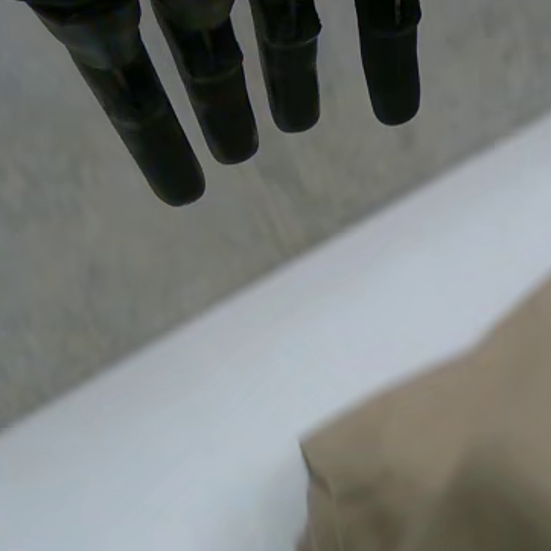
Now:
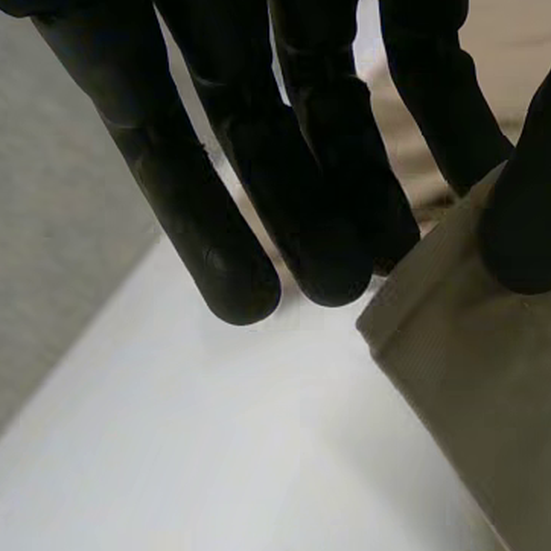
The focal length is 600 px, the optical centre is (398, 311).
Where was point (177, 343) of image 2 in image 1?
[184, 451]
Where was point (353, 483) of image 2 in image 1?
out of view
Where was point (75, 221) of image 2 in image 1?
[123, 272]
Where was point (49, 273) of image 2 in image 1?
[74, 314]
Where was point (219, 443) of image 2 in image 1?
out of view
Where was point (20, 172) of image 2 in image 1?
[93, 207]
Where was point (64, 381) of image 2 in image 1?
[37, 435]
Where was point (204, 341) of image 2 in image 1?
[218, 465]
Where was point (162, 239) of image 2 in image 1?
[201, 319]
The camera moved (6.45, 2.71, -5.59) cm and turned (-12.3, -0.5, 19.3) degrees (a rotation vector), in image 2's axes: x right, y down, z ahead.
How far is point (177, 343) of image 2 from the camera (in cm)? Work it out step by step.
In image 1: (184, 451)
Lens distortion: small
Without the rotation = (184, 451) rotated by (12.3, 0.5, -19.3) degrees = (233, 381)
Parallax in x = 233 - 177 = 56 px
Pixels from centre = 233 - 398 = -165 px
Depth = (focal length * move right - pixels from centre * move ahead) / parallax = (600 * 6.45 - (-165) * (-5.59)) / 56 = (3870 - 922.35) / 56 = 2947.65 / 56 = 52.6 cm
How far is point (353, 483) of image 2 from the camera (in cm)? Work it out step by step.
In image 1: out of view, so can't triangulate
Depth by eye ~ 28.3 cm
